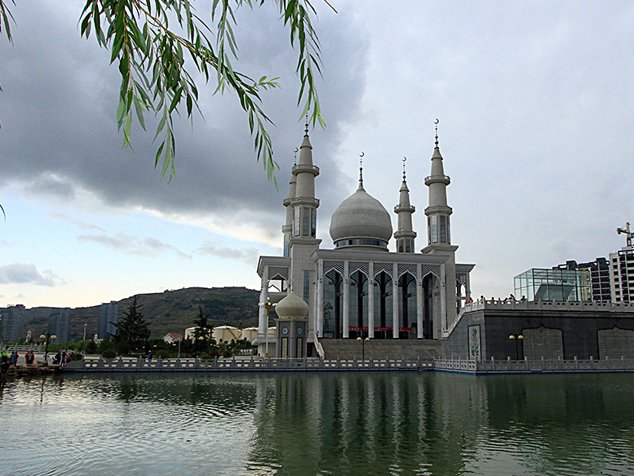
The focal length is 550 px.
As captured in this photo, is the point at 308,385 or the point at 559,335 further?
the point at 559,335

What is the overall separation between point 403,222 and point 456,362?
1229 inches

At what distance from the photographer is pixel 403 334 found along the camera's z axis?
5321 cm

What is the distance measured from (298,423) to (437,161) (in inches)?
1873

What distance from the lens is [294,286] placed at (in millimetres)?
53747

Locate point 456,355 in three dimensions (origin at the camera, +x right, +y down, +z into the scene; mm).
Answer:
(12081, 10288, 46809)

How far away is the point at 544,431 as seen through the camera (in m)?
13.0

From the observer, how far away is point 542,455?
33.8 ft

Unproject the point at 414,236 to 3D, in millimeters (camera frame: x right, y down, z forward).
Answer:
(11605, -12, 65502)

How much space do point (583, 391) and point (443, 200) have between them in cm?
3518

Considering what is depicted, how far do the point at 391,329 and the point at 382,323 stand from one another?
1066 millimetres

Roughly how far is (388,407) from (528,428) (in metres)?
5.18

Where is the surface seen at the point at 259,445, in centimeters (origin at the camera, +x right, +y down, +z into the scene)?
(-120, 432, 1104)

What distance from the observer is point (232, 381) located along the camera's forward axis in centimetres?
2894

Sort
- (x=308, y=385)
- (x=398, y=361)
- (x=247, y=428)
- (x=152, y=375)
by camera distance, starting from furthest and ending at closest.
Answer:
(x=398, y=361)
(x=152, y=375)
(x=308, y=385)
(x=247, y=428)

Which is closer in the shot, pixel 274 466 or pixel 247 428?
pixel 274 466

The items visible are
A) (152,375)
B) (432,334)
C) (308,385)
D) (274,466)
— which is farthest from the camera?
(432,334)

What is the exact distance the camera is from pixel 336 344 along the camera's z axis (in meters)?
47.3

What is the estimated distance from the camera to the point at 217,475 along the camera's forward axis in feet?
28.2

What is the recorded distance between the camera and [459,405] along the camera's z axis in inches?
716

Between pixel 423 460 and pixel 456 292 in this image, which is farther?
pixel 456 292

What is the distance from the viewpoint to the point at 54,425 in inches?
535

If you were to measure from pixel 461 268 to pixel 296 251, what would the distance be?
729 inches
